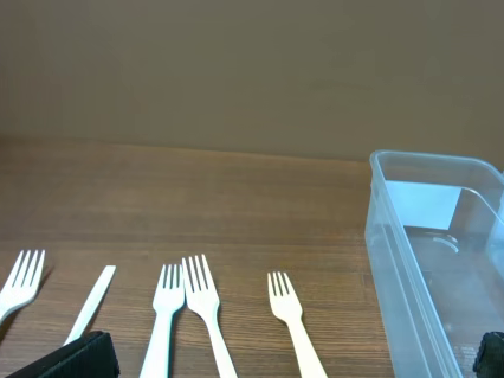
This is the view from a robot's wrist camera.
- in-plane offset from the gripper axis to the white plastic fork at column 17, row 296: left 239 millimeters; down 132 millimeters
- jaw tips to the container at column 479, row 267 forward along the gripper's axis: 276 millimeters
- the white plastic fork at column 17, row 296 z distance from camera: 322 millimeters
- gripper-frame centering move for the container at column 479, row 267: right 194 millimeters; down 161 millimeters
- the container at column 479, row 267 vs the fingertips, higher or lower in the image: higher
